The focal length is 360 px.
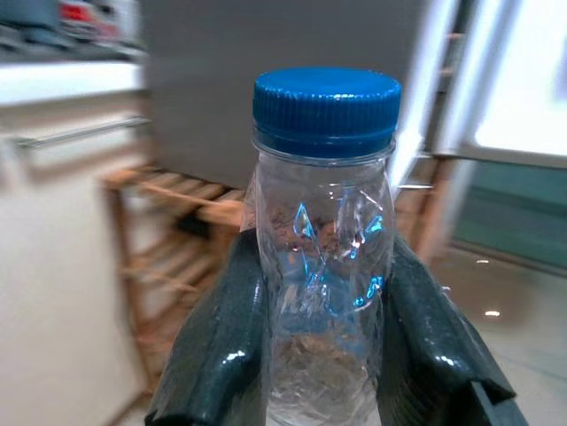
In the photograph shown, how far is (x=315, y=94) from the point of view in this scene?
61 millimetres

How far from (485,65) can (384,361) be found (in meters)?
0.792

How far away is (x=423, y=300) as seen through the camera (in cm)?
6.5

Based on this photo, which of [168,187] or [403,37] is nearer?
[403,37]

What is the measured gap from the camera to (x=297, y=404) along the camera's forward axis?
0.089m

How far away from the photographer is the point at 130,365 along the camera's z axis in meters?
0.798

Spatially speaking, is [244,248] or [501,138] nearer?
[244,248]

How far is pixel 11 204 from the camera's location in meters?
0.473

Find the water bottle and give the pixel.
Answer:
(325,258)

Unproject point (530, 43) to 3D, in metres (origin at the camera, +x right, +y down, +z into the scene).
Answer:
(0.469, -0.331, 0.694)

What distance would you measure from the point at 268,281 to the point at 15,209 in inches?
21.39

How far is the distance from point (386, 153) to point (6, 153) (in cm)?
53.7

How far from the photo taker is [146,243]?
0.717m

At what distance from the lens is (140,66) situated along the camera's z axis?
0.578 m

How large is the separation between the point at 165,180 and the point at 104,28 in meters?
0.520

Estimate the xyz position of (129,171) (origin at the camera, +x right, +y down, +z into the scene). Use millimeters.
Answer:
(-268, -71, 606)

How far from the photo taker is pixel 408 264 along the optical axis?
0.073m
